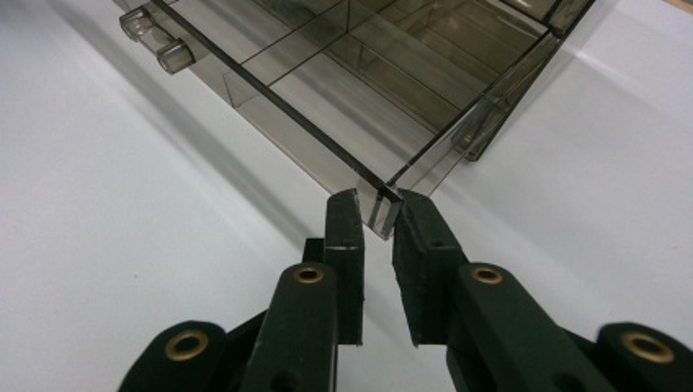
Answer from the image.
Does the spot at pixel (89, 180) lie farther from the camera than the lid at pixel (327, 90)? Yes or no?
no
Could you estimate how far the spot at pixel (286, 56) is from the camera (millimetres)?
Around 203mm.
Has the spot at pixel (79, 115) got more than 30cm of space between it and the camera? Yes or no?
no
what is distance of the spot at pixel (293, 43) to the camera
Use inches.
The spot at pixel (293, 43) sits about 8.2in away.
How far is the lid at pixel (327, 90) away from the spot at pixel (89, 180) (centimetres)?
Just about 11.9cm.
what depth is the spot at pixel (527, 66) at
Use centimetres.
Somewhere near 11.5cm.
